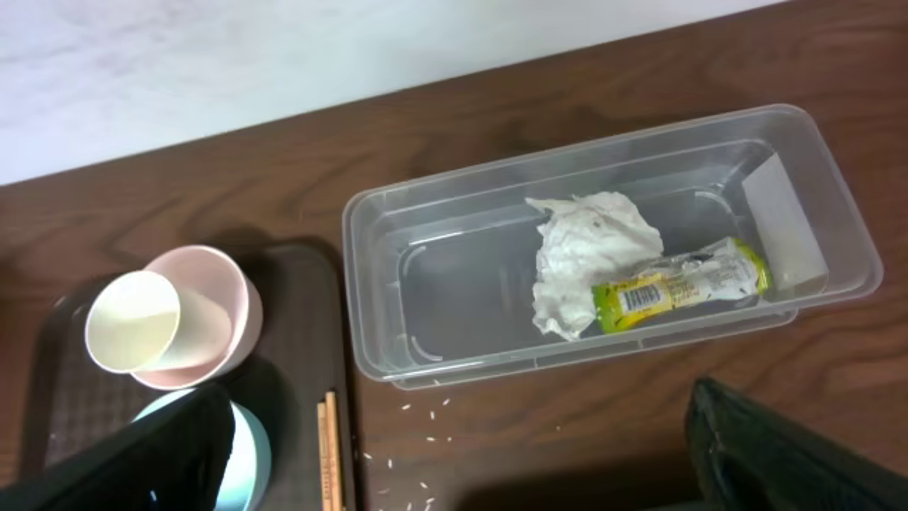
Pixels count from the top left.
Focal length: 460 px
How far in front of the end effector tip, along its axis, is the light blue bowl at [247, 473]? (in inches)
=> about 7.6 inches
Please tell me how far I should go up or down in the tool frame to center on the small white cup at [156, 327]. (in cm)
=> 12.0 centimetres down
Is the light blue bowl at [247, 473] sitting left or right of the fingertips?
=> left
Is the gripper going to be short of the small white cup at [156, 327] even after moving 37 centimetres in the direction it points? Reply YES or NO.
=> NO
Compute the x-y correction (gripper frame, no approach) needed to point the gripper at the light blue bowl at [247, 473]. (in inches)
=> 6.6 inches to the left, then 9.7 inches down
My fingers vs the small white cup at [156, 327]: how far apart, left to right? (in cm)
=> 22.0 centimetres to the left
